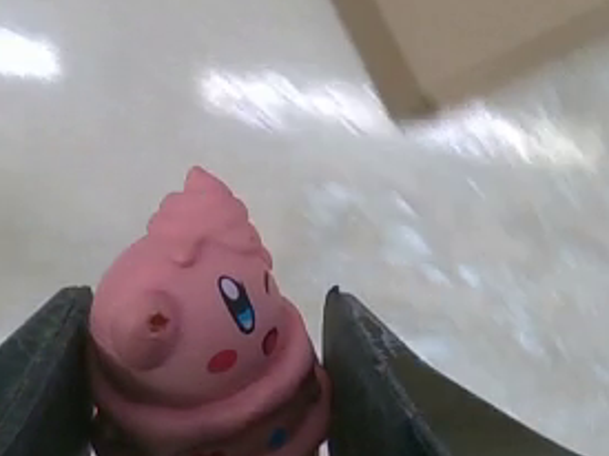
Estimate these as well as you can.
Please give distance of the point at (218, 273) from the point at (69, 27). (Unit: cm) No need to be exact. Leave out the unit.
25
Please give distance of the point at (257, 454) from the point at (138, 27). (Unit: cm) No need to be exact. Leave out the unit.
24
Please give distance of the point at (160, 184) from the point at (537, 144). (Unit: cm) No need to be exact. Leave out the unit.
14
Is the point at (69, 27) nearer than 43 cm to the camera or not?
Yes.
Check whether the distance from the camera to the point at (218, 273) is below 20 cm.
Yes.
